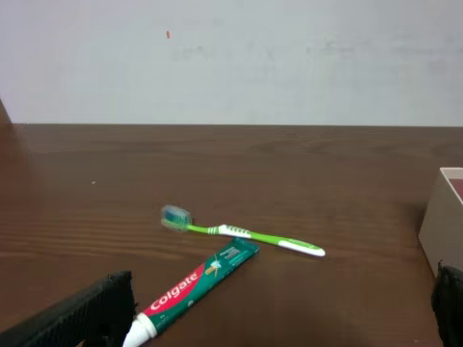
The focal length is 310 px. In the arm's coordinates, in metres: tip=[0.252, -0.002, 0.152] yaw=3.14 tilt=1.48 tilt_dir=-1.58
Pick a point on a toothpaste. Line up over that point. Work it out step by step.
Toothpaste: pixel (198, 282)
Spot straight below the gripper: below the picture
Error right in the picture ≈ -0.066 m
Error up in the picture ≈ 0.123 m
Picture right, in the arm's axes = (cos(yaw), sin(yaw)) = (cos(3.14), sin(3.14)) = (-1.000, 0.002)
Picture up, in the arm's axes = (-sin(yaw), cos(yaw)) = (-0.002, -1.000)
Move = error right × picture right + error up × picture up = -0.066 × (-1.000, 0.002) + 0.123 × (-0.002, -1.000) = (0.066, -0.123) m
Goal = tip + move = (0.252, -0.002) + (0.066, -0.123) = (0.318, -0.125) m
Length of the move = √(0.066² + (-0.123)²) = 0.140 m
Already lined up (within 0.02 m)? 0.140 ≥ 0.02, so no
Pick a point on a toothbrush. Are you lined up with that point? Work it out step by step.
Toothbrush: pixel (246, 232)
Spot straight below the gripper: below the picture
Error right in the picture ≈ -0.029 m
Error up in the picture ≈ 0.199 m
Picture right, in the arm's axes = (cos(yaw), sin(yaw)) = (cos(3.14), sin(3.14)) = (-1.000, 0.002)
Picture up, in the arm's axes = (-sin(yaw), cos(yaw)) = (-0.002, -1.000)
Move = error right × picture right + error up × picture up = -0.029 × (-1.000, 0.002) + 0.199 × (-0.002, -1.000) = (0.029, -0.199) m
Goal = tip + move = (0.252, -0.002) + (0.029, -0.199) = (0.281, -0.201) m
Length of the move = √(0.029² + (-0.199)²) = 0.201 m
Lined up (within 0.02 m)? 0.201 ≥ 0.02, so no
